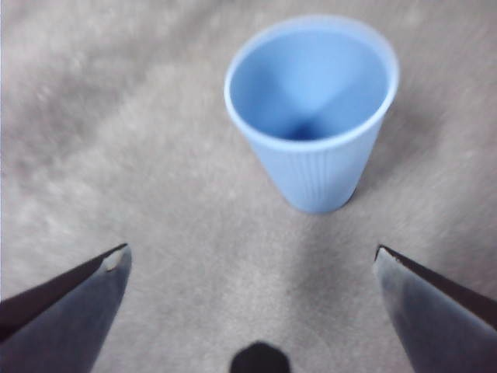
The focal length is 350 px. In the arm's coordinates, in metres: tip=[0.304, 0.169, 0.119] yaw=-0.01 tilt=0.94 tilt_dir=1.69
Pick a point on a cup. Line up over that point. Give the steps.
Cup: at (311, 109)
Where the gripper would land: (281, 313)
Gap right in the picture: about 0.029 m
Gap up in the picture: about 0.112 m
Picture right, in the arm's axes = (cos(yaw), sin(yaw)) = (cos(-0.01), sin(-0.01)) = (1.000, -0.010)
Picture up, in the arm's axes = (-sin(yaw), cos(yaw)) = (0.010, 1.000)
Move = gap right * picture right + gap up * picture up = 0.029 * (1.000, -0.010) + 0.112 * (0.010, 1.000) = (0.030, 0.112) m
New position = tip + move = (0.304, 0.169) + (0.030, 0.112) = (0.334, 0.281) m
Length of the move = sqrt(0.030^2 + 0.112^2) = 0.116 m
Lined up to begin with (within 0.02 m)? 0.116 >= 0.02, so no
